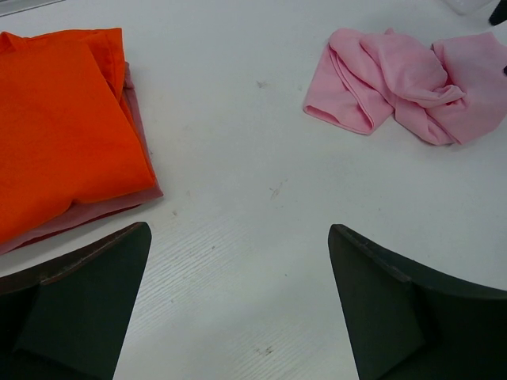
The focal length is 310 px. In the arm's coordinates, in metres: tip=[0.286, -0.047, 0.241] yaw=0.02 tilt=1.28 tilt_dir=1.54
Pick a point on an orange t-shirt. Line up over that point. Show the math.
Orange t-shirt: at (64, 127)
Going straight down, the gripper lands at: (214, 284)
Offset right in the image ≈ -0.155 m
Offset up in the image ≈ 0.131 m
Image right, in the arm's axes = (cos(yaw), sin(yaw)) = (cos(0.02), sin(0.02)) = (1.000, 0.020)
Image up, in the arm's axes = (-sin(yaw), cos(yaw)) = (-0.020, 1.000)
Move = offset right × image right + offset up × image up = -0.155 × (1.000, 0.020) + 0.131 × (-0.020, 1.000) = (-0.158, 0.128) m
Target = tip + move = (0.286, -0.047) + (-0.158, 0.128) = (0.128, 0.081) m
Length of the move = √((-0.158)² + 0.128²) = 0.203 m
Lined up before moving (within 0.02 m)? 0.203 ≥ 0.02, so no
